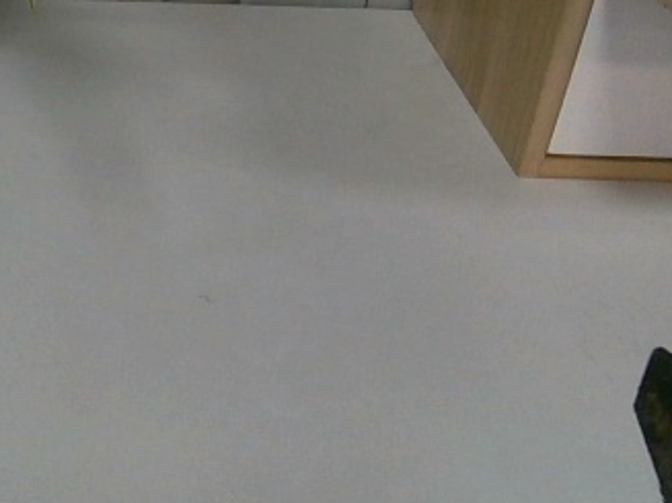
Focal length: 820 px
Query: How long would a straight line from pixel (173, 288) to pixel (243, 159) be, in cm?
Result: 12.3cm
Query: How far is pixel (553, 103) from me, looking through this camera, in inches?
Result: 17.4in
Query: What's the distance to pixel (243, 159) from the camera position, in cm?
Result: 45.1cm
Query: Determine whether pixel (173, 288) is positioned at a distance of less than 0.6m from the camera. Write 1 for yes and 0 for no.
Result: 1
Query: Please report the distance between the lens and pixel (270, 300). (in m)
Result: 0.353m
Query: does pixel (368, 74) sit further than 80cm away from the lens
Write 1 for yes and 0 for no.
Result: 0
